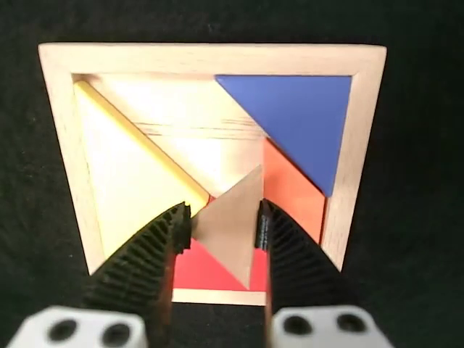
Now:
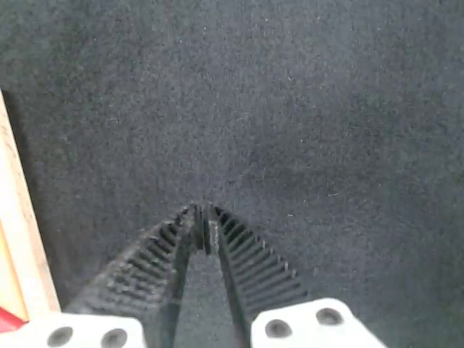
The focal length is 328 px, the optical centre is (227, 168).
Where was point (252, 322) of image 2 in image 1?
on the gripper
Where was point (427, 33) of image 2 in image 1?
out of view
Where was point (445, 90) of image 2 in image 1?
out of view
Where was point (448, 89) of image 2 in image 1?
out of view
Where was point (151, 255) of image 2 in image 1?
on the gripper
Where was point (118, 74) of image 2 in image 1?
out of view
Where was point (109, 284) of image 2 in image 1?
on the gripper
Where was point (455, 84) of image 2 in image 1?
out of view
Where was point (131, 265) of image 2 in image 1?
on the gripper
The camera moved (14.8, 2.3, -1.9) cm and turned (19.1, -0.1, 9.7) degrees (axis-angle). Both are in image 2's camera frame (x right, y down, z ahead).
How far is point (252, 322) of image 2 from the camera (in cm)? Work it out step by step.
Match in image 1: it moves with the camera, so can't triangulate
Estimated depth ≈ 7.6 cm
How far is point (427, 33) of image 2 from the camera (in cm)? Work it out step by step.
Match in image 1: out of view, so can't triangulate
Estimated depth ≈ 14.1 cm
